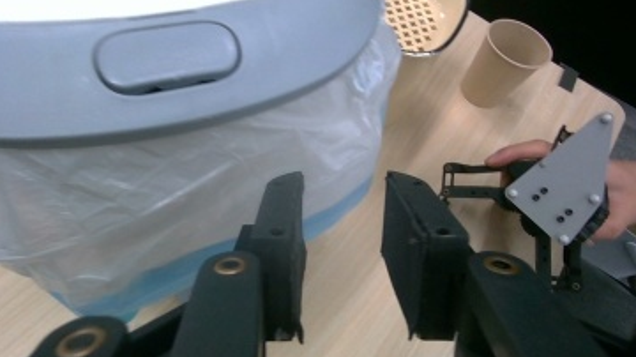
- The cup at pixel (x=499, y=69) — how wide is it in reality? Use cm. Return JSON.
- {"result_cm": 6.0}
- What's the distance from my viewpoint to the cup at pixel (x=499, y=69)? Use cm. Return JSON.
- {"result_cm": 41.4}
